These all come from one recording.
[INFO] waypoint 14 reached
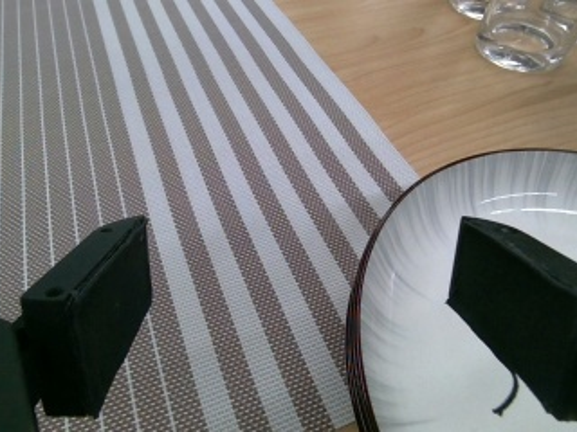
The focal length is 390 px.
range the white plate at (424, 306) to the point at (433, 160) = 111 mm.
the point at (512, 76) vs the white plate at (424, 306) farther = The point at (512, 76).
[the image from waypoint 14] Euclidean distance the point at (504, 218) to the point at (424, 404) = 94 mm.
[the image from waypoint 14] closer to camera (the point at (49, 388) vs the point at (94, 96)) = The point at (49, 388).
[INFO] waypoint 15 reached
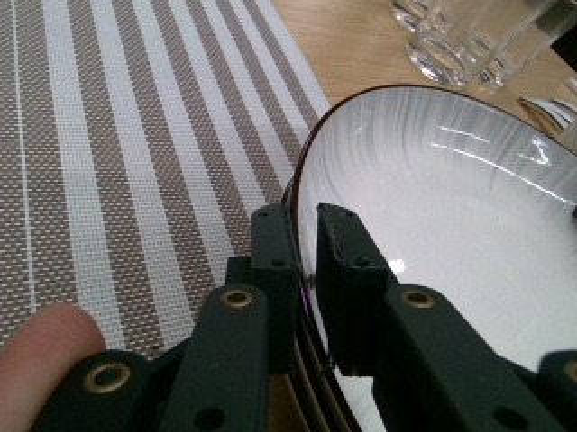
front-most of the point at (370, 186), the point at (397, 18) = The point at (370, 186).
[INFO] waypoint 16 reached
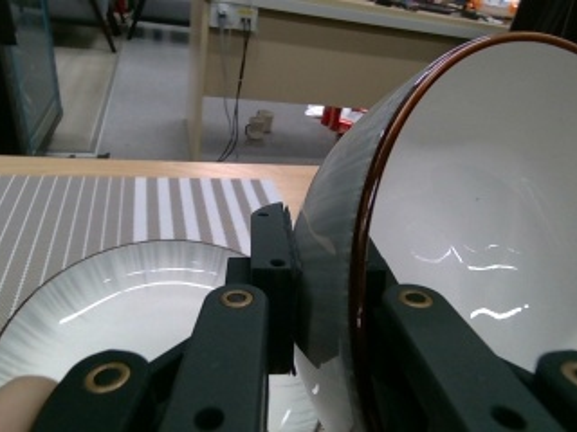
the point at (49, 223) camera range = 320 mm.
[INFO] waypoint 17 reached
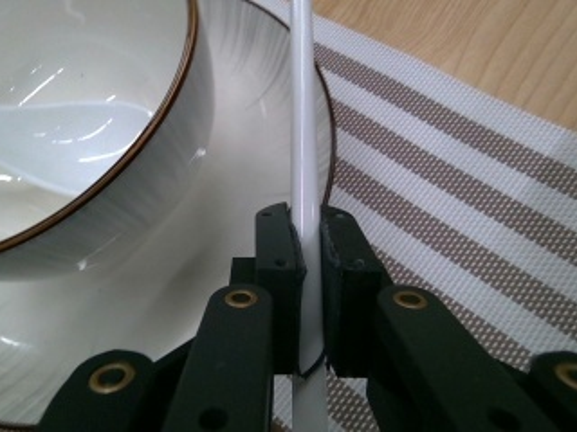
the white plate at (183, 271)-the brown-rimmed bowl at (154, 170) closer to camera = The brown-rimmed bowl.
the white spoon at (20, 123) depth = 129 mm.
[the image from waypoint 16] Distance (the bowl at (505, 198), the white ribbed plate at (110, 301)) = 241 mm.
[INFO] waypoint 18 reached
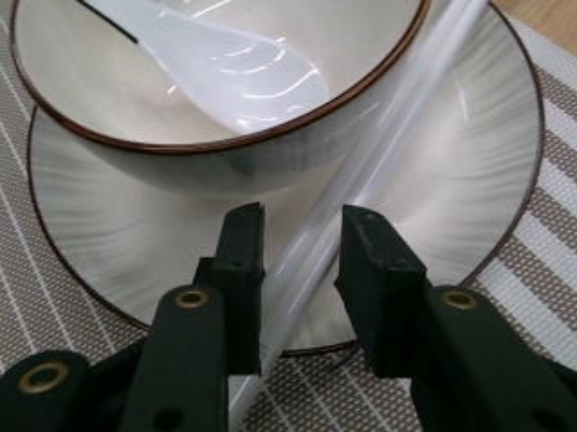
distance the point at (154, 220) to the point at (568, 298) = 151 mm.
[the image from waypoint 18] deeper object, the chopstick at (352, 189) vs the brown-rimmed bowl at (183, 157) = The chopstick.
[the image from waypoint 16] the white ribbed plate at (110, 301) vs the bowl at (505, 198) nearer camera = The bowl.
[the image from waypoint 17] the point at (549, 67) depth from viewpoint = 169 mm.
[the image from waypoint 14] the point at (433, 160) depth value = 239 mm.
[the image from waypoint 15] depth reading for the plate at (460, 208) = 189 mm.
